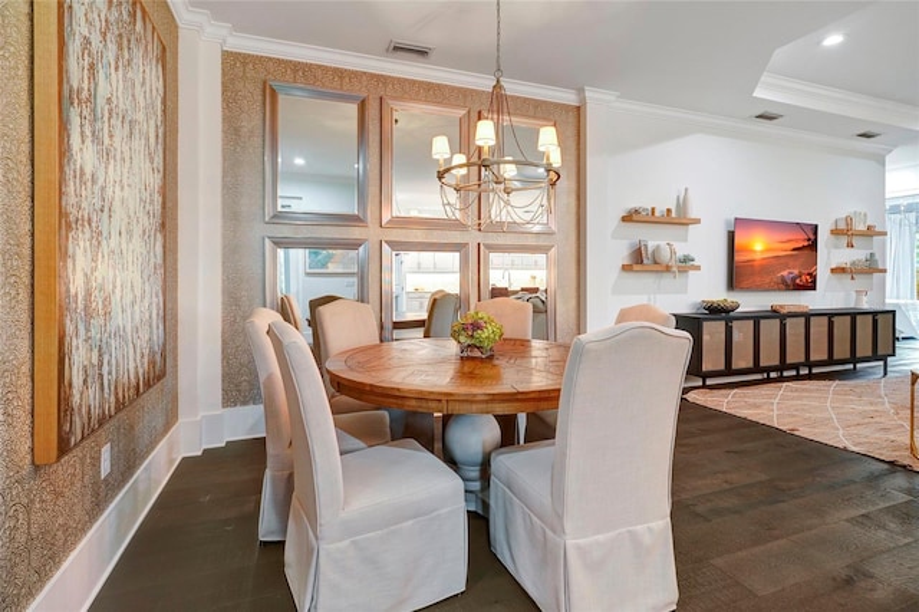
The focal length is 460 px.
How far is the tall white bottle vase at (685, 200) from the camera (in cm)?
499.0
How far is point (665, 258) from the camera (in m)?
4.824
